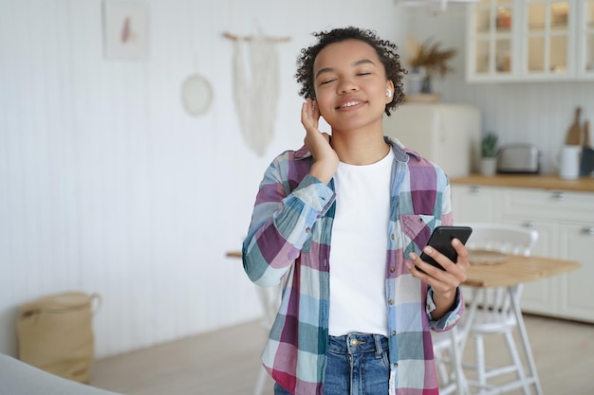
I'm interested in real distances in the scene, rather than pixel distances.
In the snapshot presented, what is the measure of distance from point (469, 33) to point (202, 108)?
2.06 meters

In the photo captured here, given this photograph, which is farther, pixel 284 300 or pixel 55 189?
pixel 55 189

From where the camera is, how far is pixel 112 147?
4.32 m

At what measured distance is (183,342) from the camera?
4.66 m

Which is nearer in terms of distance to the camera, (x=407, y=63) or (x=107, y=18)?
(x=107, y=18)

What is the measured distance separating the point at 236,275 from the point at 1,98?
74.0 inches

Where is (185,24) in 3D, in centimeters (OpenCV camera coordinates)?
(-65, -102, 466)

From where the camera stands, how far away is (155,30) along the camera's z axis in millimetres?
4512

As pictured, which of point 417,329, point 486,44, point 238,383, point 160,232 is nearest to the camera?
point 417,329

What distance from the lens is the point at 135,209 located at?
446 centimetres

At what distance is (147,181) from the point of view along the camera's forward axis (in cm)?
452

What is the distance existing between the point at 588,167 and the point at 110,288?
3.20 meters

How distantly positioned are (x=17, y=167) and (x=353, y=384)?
116 inches

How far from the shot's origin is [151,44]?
14.8 ft

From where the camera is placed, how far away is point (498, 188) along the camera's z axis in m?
5.30

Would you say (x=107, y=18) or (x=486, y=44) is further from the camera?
(x=486, y=44)

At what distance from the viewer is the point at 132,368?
414 cm

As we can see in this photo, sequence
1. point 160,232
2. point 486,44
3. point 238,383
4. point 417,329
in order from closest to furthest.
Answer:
point 417,329, point 238,383, point 160,232, point 486,44

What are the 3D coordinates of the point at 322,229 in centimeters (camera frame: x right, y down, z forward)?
(5, 6, 147)

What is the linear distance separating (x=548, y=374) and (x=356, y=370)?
2819 millimetres

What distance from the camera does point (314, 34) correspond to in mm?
1628

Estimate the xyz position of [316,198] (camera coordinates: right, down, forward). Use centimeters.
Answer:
(3, 0, 139)

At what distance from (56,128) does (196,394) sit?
1531mm
